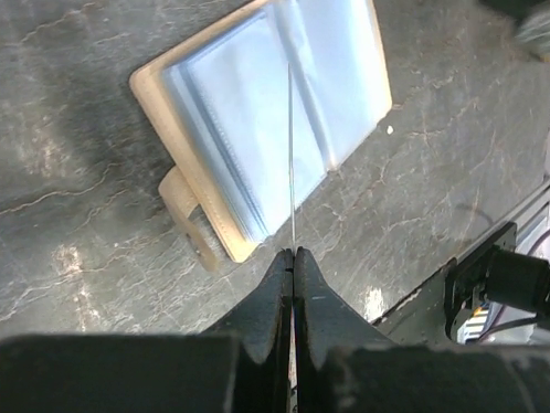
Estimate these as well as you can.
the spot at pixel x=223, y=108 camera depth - 19.2 cm
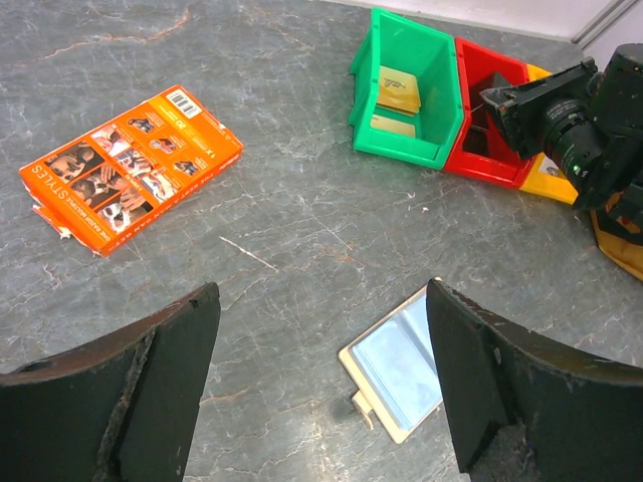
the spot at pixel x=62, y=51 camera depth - 41.8 cm
